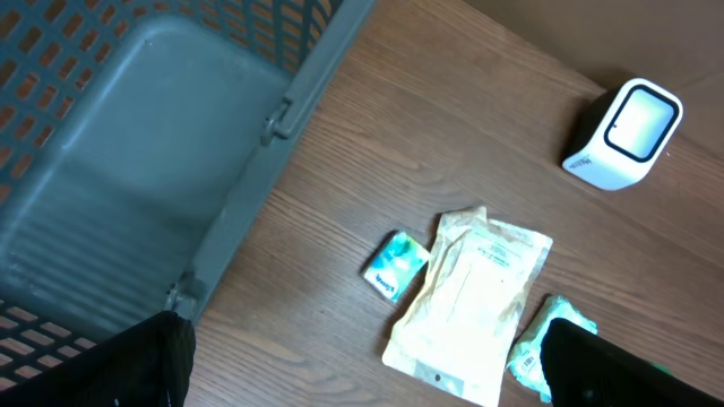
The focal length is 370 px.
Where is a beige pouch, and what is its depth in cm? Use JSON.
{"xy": [454, 332], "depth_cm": 43.6}
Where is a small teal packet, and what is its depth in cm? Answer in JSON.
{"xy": [398, 261], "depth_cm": 43.9}
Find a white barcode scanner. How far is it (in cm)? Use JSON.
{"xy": [631, 118], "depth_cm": 45.9}
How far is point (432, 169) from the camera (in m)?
0.493
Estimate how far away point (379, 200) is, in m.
0.477
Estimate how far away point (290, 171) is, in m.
0.465
